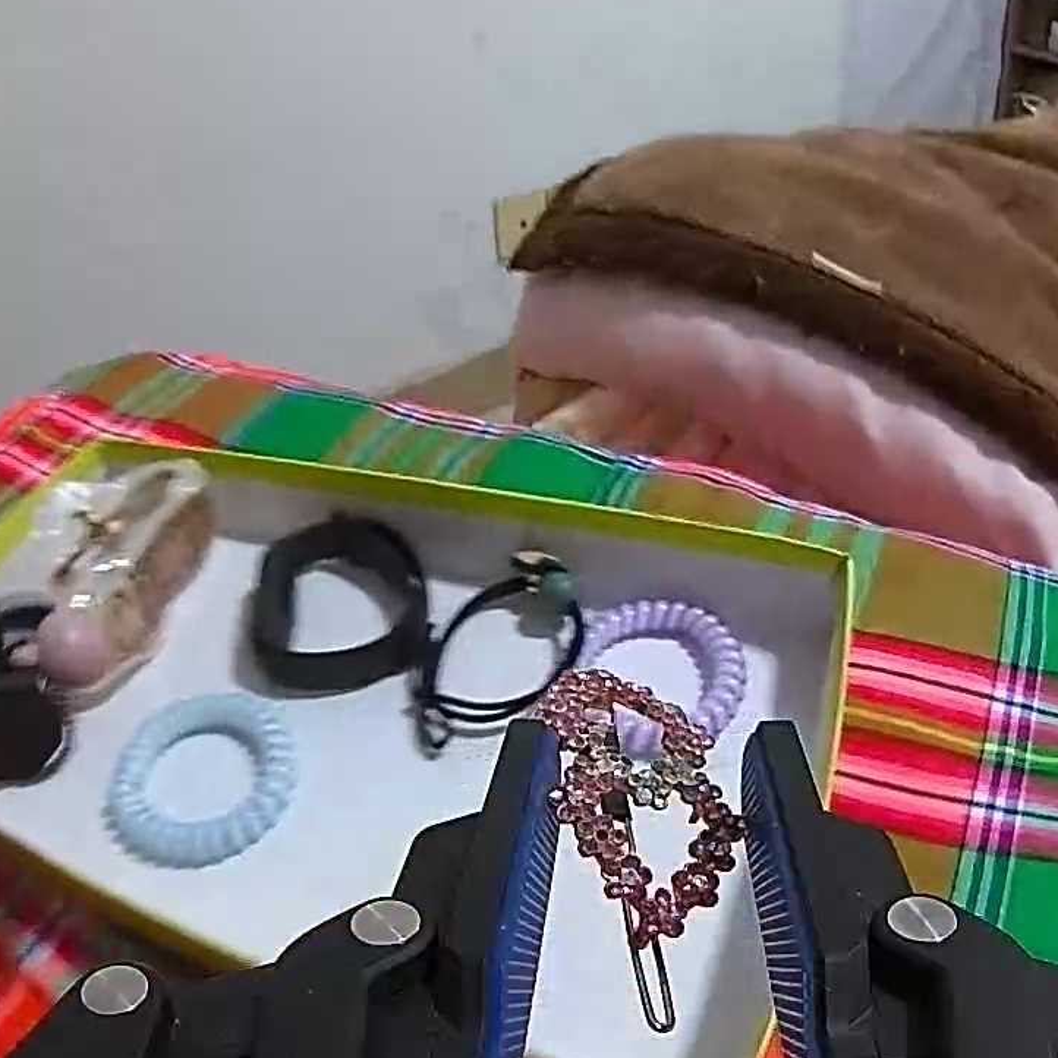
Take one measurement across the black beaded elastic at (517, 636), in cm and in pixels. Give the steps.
Actual span ≈ 6.2 cm
Edges: (419, 735), (572, 581)
Apparent span = √((572 − 419)² + (735 − 581)²) = 217 px
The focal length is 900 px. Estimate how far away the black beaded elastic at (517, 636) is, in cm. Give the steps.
Distance = focal length × actual span / apparent span = 900 × 6.2 / 217 = 25.7 cm
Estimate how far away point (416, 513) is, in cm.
27.5
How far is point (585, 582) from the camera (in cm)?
26.5
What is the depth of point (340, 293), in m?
1.070
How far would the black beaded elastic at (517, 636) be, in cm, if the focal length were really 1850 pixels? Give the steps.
Distance = focal length × actual span / apparent span = 1850 × 6.2 / 217 = 52.9 cm
